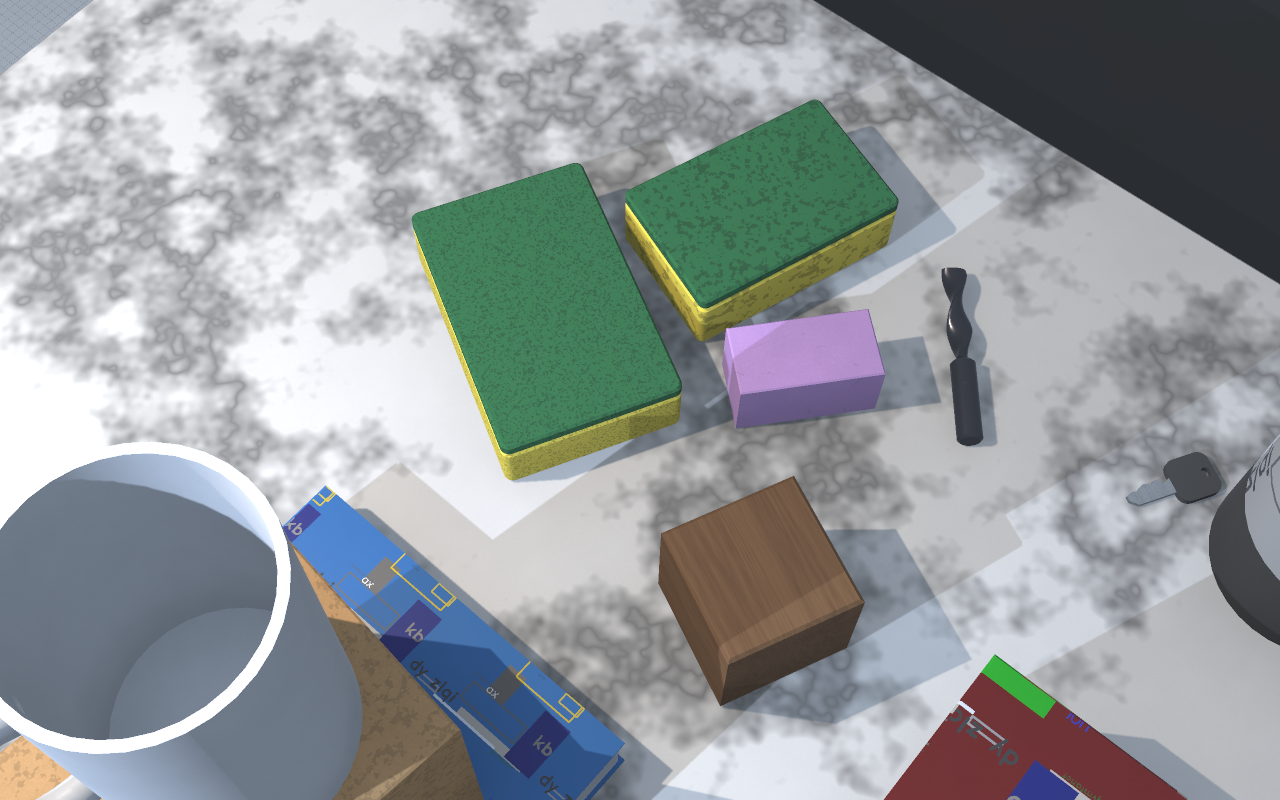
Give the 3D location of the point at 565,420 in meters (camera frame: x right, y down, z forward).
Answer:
(-0.028, 0.008, 0.595)

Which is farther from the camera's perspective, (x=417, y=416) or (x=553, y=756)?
(x=417, y=416)

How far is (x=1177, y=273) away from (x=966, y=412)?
120 millimetres

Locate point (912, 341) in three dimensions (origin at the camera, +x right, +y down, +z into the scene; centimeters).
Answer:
(11.1, -2.4, 64.7)

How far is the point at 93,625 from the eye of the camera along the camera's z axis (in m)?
0.426

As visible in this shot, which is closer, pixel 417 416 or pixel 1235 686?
pixel 1235 686

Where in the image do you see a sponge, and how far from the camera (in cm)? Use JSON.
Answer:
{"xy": [547, 320], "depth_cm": 61.4}

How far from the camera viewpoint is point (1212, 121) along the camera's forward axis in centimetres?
103.0

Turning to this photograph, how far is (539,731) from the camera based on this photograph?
1.798ft

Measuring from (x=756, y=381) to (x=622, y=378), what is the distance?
5.1 cm

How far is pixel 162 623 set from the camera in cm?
45.8

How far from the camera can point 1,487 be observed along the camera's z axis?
614 millimetres

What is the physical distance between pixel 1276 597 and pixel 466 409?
310 mm

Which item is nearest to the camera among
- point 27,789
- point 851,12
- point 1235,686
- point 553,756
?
point 27,789

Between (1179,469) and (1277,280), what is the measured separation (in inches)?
21.35

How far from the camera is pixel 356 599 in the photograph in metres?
0.569

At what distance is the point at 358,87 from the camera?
702 millimetres

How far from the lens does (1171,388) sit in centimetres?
63.8
